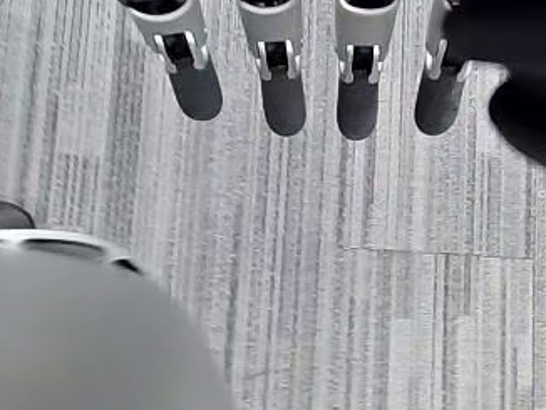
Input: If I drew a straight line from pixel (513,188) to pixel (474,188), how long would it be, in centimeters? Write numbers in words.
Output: Eight centimetres
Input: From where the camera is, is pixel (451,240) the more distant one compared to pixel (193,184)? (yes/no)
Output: Yes
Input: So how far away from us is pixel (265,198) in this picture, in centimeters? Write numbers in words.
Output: Sixty-one centimetres
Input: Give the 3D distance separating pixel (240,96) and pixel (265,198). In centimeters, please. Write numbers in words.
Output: Twelve centimetres
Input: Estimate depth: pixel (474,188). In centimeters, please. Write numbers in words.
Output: Seventy-one centimetres
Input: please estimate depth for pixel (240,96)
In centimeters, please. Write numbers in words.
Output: Sixty-one centimetres
